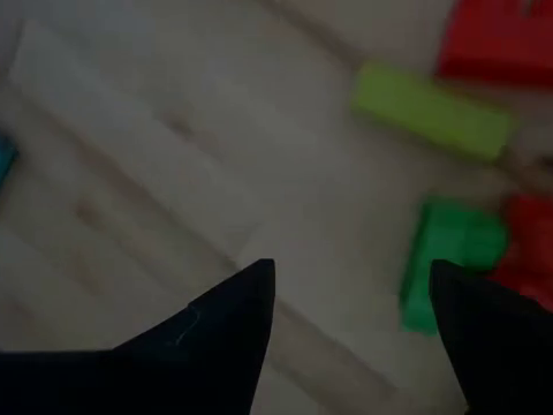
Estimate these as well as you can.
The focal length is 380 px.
In standard image coordinates, where y grows downward, which of the chunky green block at (x=467, y=126) or the red block at (x=545, y=47) has the smaller y value?
The red block
Which thirds line could the red block at (x=545, y=47) reach without crossing the centre of the frame: left or right?
Right
Which of the chunky green block at (x=467, y=126) or the red block at (x=545, y=47) would a wiper moving downward from the image's top border reach sooner?
The red block
